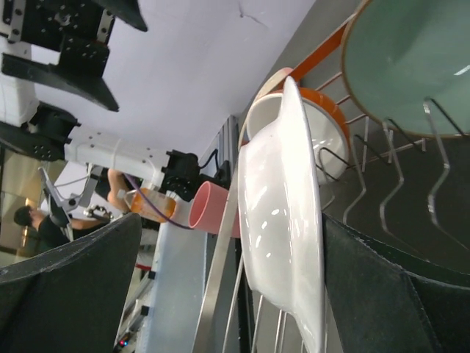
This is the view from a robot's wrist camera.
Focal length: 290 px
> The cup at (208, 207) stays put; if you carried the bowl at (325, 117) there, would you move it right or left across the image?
left
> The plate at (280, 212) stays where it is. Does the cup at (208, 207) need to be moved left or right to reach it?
right
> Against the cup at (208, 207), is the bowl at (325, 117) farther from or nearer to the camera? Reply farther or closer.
closer
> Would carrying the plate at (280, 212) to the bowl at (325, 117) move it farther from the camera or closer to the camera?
farther
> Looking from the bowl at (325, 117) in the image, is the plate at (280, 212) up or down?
down
